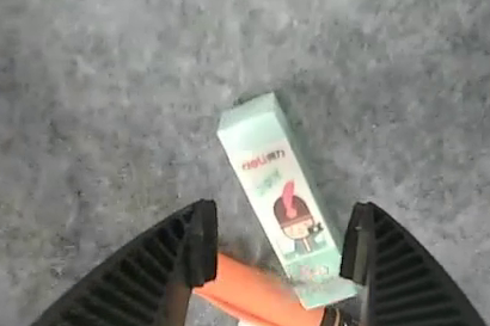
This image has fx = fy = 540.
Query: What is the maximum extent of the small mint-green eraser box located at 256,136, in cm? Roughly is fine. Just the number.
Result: 6
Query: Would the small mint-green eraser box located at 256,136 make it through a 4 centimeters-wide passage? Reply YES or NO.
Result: YES.
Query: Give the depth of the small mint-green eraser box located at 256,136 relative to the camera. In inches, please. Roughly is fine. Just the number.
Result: 5
